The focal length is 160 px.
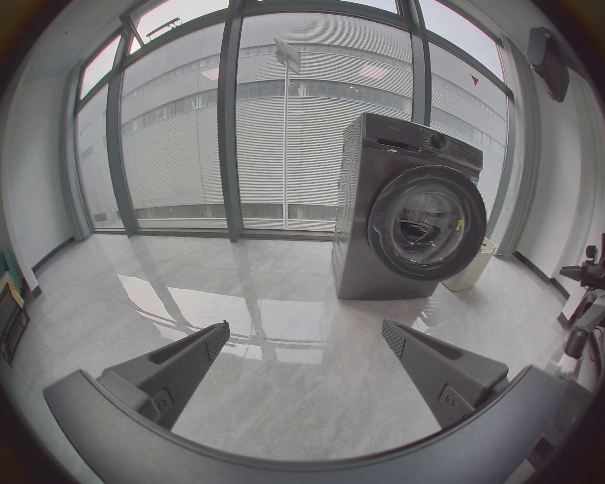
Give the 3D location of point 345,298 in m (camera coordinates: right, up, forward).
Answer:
(0.225, -0.301, 0.805)

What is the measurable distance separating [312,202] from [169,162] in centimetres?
138.1

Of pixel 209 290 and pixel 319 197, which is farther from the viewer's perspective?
pixel 319 197

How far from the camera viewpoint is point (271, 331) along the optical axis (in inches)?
25.54

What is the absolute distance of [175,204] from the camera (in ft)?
4.41

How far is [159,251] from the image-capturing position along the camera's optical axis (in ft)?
3.79

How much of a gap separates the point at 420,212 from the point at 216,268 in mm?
1198

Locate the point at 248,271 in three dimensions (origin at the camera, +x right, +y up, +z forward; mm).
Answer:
(-348, -196, 1015)

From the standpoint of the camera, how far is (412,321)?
0.67m

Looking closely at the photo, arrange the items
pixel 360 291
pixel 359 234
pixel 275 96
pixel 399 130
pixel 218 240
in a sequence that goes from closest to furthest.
1. pixel 399 130
2. pixel 359 234
3. pixel 360 291
4. pixel 275 96
5. pixel 218 240

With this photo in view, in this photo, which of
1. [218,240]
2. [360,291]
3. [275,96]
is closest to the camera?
[360,291]

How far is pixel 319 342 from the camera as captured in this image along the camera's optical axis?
1.997ft

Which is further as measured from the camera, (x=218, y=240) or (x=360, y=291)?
(x=218, y=240)

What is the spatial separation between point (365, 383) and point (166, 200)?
203.3cm

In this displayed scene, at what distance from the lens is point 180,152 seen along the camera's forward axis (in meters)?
1.11

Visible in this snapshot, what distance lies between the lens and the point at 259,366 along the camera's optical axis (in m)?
0.51

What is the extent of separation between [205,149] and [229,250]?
0.87 m

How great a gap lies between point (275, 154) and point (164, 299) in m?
1.24

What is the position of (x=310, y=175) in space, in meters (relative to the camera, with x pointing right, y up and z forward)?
(0.064, 0.514, 1.241)

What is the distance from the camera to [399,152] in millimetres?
470

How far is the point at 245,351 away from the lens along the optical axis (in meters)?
0.56

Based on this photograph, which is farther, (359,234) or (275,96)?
(275,96)

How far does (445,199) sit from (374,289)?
534 mm
